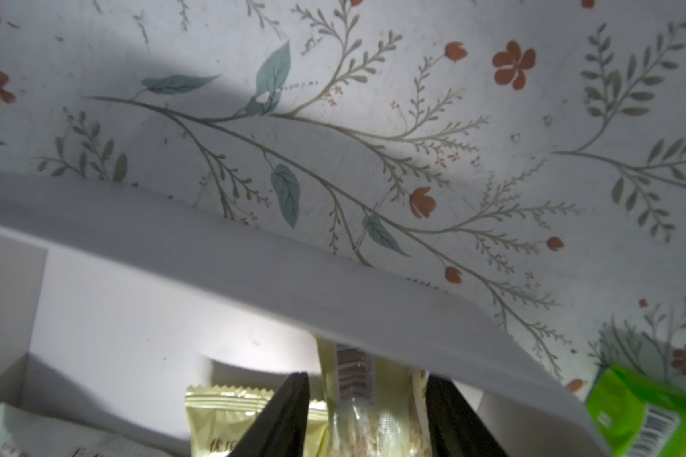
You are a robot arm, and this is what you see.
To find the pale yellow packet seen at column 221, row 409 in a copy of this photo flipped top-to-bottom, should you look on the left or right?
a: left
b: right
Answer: a
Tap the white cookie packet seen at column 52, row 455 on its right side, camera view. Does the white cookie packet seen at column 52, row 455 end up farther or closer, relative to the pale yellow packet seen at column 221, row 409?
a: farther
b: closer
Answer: a
